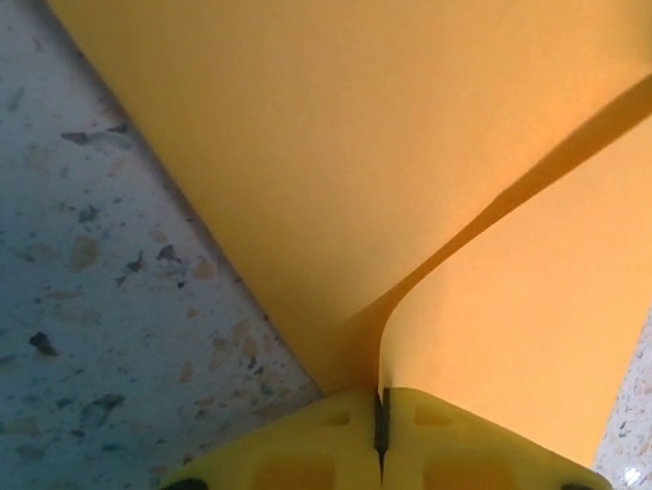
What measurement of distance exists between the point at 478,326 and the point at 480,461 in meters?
0.03

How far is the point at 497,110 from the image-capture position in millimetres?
85

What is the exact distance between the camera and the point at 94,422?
0.255ft

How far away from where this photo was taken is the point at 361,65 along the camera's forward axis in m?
0.07

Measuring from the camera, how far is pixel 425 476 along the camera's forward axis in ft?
0.22

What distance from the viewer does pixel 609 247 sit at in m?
0.11

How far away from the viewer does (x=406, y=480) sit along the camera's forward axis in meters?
0.06

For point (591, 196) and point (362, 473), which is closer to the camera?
point (362, 473)

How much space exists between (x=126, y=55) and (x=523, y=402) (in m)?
0.09

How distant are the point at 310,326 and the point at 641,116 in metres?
0.07

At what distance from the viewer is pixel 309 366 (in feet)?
0.28

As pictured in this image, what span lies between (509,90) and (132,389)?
2.74 inches

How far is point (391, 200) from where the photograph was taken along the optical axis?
83mm

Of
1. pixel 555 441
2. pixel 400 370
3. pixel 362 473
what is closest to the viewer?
pixel 362 473

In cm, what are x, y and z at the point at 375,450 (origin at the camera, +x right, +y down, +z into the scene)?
(0.6, 2.5, 7.1)

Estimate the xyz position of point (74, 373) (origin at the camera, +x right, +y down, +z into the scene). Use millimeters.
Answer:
(-31, 16, 74)

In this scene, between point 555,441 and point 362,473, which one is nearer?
point 362,473

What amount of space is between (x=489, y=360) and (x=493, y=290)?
0.01 metres

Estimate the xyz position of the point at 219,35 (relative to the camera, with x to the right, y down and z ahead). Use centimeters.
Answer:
(-1.2, -2.5, 6.6)

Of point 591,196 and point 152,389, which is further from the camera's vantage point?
point 591,196

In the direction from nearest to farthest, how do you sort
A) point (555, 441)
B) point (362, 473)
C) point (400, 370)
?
point (362, 473) < point (400, 370) < point (555, 441)

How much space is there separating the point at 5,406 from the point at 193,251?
1.13 inches

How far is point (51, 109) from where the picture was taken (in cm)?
6.3
